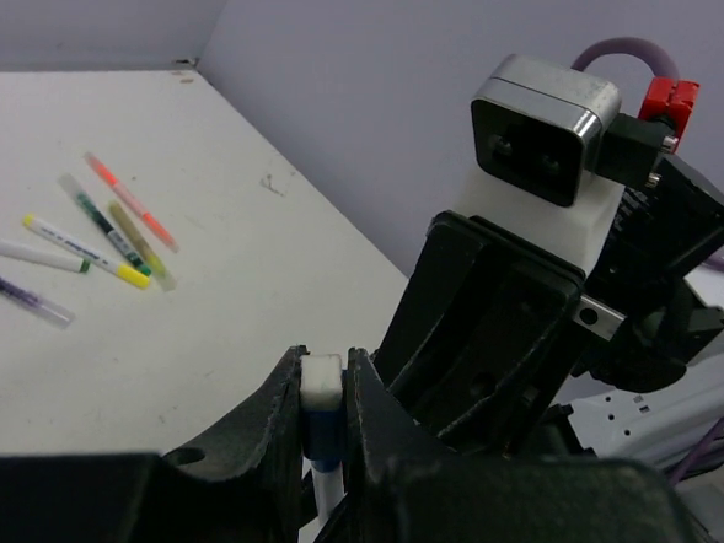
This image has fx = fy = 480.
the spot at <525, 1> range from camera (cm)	63
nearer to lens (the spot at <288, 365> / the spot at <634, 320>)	spot at <288, 365>
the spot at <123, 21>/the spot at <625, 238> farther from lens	spot at <123, 21>
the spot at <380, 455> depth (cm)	7
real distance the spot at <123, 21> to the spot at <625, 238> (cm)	73
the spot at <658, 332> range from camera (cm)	26
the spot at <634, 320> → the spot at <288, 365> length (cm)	21
